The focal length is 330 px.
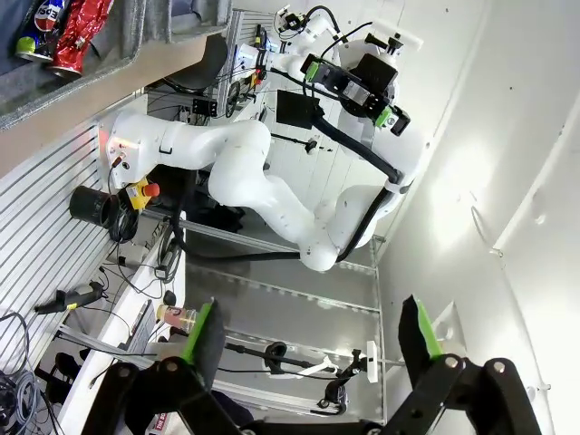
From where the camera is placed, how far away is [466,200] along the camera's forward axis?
8.143ft

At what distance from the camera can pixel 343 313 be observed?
135.32 inches

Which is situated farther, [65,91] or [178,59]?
[178,59]

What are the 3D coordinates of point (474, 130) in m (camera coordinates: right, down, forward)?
(1.612, -0.810, 2.544)

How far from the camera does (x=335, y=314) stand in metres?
3.399

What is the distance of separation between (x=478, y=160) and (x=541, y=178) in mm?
846

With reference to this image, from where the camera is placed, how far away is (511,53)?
2003 mm

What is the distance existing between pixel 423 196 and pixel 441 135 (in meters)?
0.706

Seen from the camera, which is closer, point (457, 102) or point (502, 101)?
point (502, 101)

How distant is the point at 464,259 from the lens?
7.571ft

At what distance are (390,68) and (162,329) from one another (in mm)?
1154

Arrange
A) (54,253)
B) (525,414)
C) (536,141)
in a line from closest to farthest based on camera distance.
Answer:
(525,414)
(54,253)
(536,141)

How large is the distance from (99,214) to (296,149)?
10.186 feet

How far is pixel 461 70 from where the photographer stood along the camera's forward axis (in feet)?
9.278

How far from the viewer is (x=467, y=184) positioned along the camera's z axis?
2523 millimetres

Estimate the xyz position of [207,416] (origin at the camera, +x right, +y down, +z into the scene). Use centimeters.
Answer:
(-2.3, 5.3, 7.6)

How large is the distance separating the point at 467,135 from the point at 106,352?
307.0cm

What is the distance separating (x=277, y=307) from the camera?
130.03 inches

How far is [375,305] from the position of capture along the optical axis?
3.567m

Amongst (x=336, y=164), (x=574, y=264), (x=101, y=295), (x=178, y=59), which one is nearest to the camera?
(x=178, y=59)

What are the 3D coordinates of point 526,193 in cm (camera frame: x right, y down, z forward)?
(146.6, -17.8, 169.3)

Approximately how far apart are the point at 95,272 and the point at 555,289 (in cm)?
201.6

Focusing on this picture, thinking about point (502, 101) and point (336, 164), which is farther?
point (336, 164)
